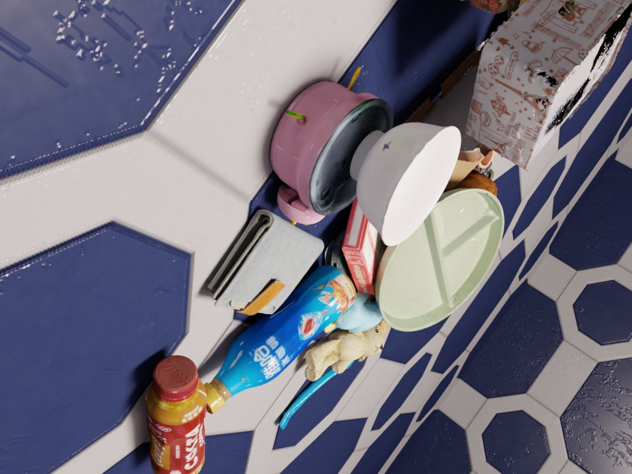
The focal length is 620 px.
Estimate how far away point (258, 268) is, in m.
0.617
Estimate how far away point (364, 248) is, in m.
0.778
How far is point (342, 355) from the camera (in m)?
0.915
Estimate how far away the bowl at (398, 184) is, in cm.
55.3
